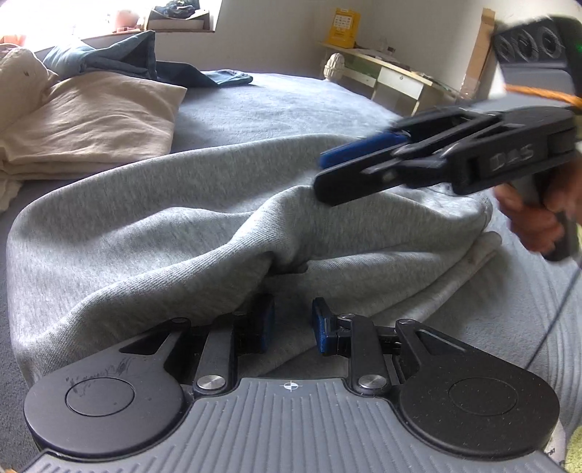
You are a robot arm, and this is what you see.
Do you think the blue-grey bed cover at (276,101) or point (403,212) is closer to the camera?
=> point (403,212)
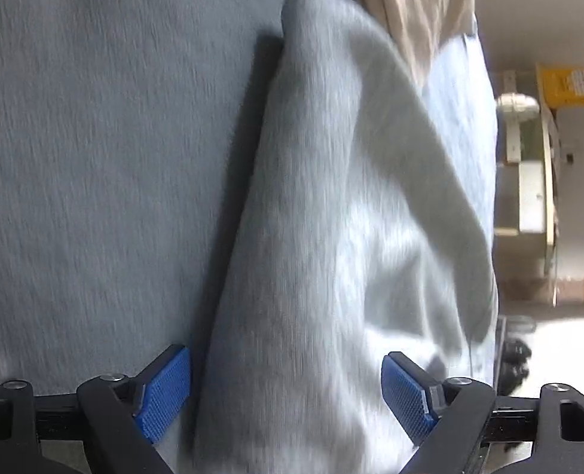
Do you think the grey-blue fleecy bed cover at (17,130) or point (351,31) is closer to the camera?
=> grey-blue fleecy bed cover at (17,130)
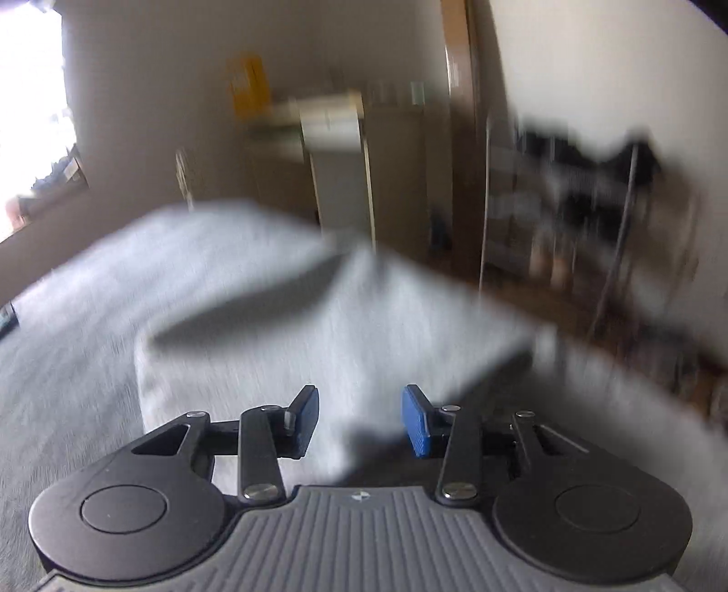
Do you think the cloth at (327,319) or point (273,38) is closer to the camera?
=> cloth at (327,319)
